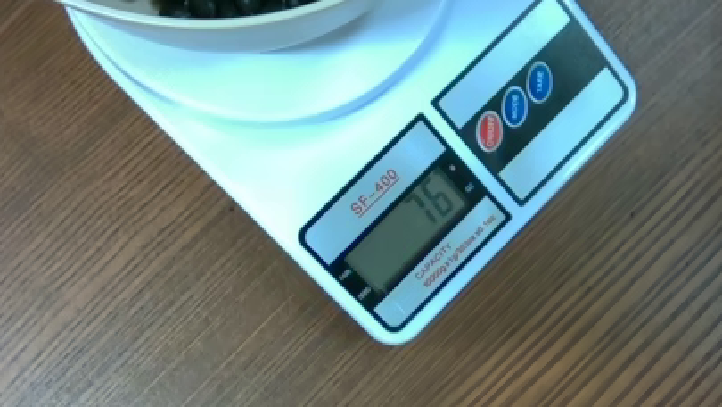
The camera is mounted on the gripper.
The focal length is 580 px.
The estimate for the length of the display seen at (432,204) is 5.0 centimetres.
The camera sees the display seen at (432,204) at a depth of 22.8 centimetres.
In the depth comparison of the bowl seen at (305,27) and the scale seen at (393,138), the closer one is the bowl.
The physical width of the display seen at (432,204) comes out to 2.0 centimetres.
